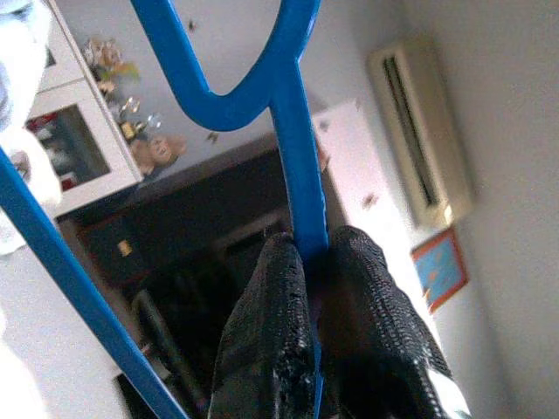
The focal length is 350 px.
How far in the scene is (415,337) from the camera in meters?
0.059

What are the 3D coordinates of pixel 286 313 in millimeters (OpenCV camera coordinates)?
(2, 20, 64)

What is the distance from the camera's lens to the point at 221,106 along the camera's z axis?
7.8cm

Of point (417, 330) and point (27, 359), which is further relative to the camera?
point (27, 359)

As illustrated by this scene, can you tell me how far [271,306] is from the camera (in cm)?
6.5

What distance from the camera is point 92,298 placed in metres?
0.101

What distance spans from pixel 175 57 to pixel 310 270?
0.058 meters

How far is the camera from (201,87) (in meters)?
0.077

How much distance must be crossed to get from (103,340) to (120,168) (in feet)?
4.062

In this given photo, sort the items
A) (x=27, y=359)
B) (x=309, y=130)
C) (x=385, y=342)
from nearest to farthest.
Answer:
(x=385, y=342), (x=309, y=130), (x=27, y=359)

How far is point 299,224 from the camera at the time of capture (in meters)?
0.084

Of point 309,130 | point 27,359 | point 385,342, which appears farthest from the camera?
point 27,359

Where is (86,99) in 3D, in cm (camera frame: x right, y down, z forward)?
(-64.0, -35.9, 117.0)

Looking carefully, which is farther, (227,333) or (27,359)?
(27,359)

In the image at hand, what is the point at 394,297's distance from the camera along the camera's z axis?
0.214 ft

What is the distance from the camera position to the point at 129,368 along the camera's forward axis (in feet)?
0.359

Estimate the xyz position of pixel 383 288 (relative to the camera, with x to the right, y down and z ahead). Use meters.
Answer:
(0.020, 0.016, 0.067)

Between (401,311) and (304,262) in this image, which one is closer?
(401,311)

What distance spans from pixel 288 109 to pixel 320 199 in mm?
22

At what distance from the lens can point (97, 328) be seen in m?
0.104

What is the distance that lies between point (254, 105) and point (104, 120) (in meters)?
1.291

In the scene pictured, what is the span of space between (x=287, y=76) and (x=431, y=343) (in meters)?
0.060
